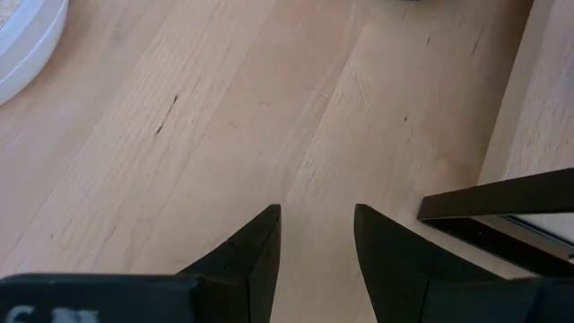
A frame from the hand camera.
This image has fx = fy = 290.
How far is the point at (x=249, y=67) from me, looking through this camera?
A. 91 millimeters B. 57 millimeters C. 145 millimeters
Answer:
C. 145 millimeters
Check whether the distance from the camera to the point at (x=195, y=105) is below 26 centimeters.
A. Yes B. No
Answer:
A. Yes
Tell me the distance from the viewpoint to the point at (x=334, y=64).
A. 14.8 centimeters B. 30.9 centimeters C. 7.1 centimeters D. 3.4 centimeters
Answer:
A. 14.8 centimeters
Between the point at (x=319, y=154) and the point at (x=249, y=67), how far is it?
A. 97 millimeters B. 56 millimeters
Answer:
B. 56 millimeters
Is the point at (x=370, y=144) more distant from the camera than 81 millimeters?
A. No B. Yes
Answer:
B. Yes
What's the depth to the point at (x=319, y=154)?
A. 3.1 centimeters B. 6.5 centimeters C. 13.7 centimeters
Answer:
C. 13.7 centimeters
